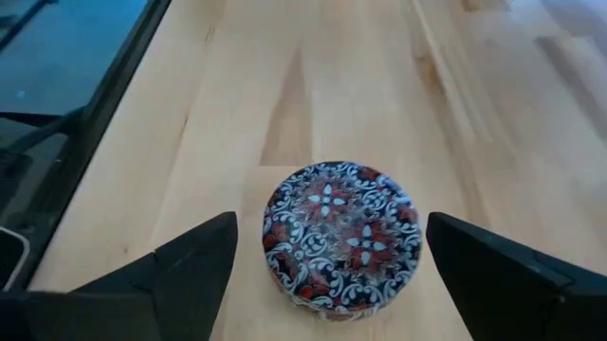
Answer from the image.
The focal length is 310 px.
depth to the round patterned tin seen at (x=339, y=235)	4.3 inches
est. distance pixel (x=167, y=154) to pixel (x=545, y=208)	8.3 inches
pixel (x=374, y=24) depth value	10.1 inches
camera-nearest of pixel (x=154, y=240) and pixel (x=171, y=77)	pixel (x=154, y=240)
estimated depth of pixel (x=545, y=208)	6.3 inches
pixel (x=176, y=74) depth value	8.7 inches
